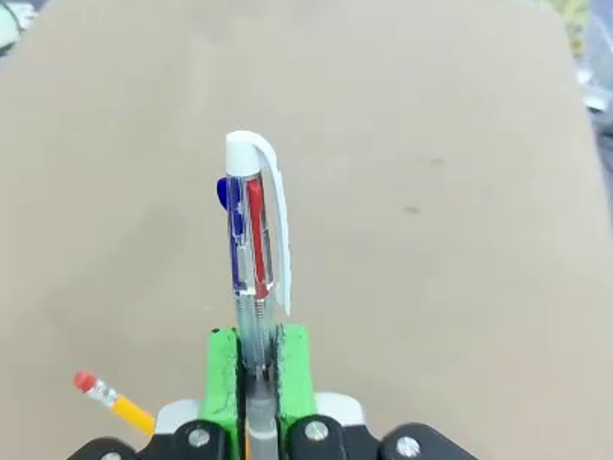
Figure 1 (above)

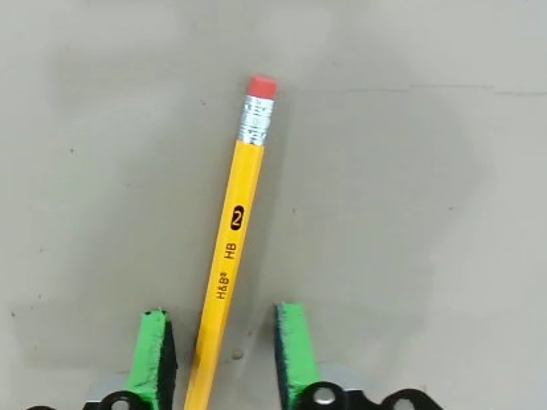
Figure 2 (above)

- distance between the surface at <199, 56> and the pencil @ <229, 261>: 0.06 m.
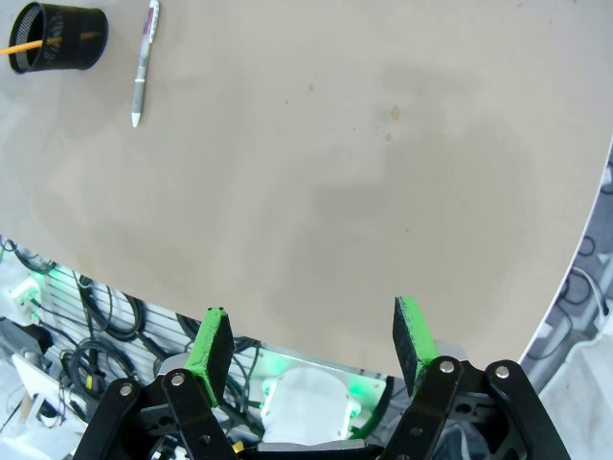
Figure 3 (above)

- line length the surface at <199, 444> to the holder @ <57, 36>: 0.38 m.
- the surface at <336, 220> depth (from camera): 0.34 m.
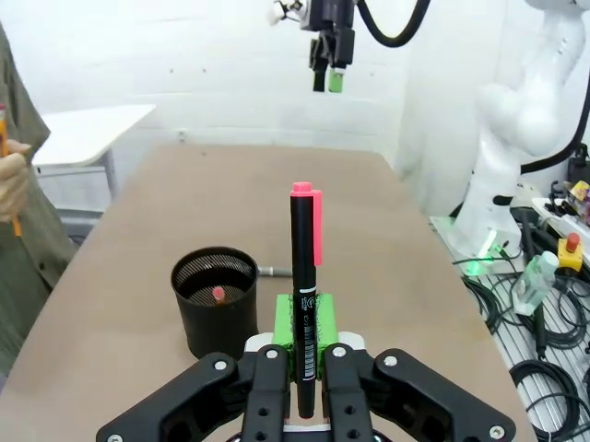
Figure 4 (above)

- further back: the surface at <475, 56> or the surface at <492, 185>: The surface at <475, 56>.
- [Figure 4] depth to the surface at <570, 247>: 0.64 m.
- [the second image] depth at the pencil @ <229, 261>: 0.14 m.
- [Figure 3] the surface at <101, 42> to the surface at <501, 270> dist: 0.51 m.
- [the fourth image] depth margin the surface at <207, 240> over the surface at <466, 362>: 0.16 m.
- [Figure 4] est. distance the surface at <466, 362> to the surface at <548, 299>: 0.49 m.
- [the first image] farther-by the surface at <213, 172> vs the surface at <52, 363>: 0.09 m.
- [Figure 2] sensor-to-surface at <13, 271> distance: 0.13 m.
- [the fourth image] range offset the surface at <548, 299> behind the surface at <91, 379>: 0.33 m.
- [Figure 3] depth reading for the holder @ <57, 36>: 0.24 m.
